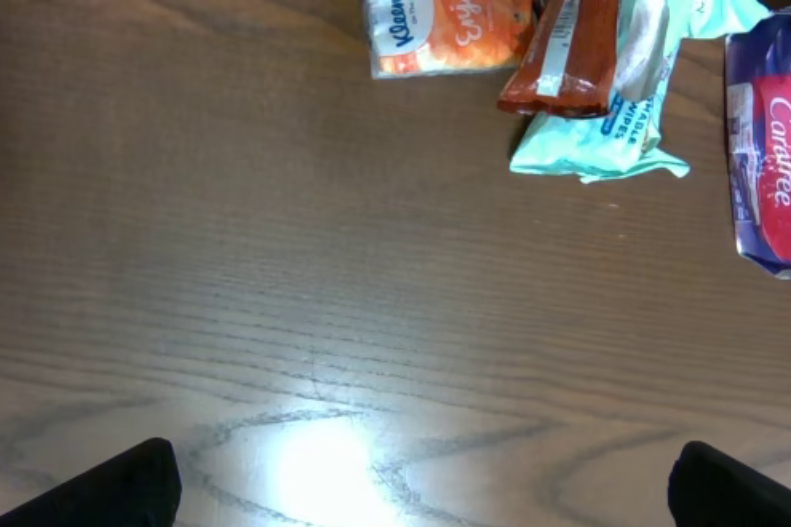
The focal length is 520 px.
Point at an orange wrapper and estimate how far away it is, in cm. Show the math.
Position in the image: (437, 37)
Edge pixels: (371, 38), (529, 38)
Span in the image = 529 - 371 = 158 px
Physical span ≈ 7.0 cm
Depth = focal length · physical span / span in the image = 520 · 7.0 / 158 = 23.0 cm
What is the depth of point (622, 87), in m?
0.231
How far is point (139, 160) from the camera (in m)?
0.245
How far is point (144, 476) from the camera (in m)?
0.090
